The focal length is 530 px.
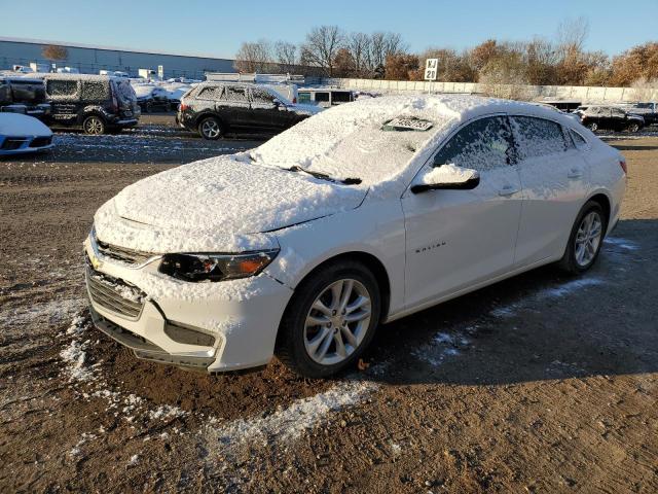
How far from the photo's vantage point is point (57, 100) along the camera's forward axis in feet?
48.5

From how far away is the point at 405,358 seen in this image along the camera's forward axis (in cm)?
338

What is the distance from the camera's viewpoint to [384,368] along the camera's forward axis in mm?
3242

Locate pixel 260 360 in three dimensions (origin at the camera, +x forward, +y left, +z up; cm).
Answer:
(273, 36, -59)

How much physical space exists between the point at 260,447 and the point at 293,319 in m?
0.64

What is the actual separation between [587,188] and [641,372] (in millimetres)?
1870

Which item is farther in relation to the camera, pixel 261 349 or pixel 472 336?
pixel 472 336

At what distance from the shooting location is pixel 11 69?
66375mm

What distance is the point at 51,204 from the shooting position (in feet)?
23.7

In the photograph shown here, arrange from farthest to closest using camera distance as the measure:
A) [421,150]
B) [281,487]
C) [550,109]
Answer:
[550,109], [421,150], [281,487]

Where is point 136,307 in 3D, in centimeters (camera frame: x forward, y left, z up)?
(271, 99, -31)

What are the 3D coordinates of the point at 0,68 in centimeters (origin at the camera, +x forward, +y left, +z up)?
(6694, 4184, 2272)

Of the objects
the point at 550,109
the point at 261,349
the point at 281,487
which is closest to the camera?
the point at 281,487

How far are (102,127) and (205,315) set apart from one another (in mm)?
14384

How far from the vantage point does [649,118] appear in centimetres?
3033

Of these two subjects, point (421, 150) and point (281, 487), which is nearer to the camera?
point (281, 487)

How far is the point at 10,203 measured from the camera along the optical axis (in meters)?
7.14

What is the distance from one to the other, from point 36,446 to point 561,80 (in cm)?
7011

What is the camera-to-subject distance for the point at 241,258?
2.62 m

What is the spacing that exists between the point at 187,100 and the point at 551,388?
14898 millimetres

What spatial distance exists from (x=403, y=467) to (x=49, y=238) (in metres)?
4.81

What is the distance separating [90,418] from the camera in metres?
2.68

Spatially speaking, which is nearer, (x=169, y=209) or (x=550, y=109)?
(x=169, y=209)
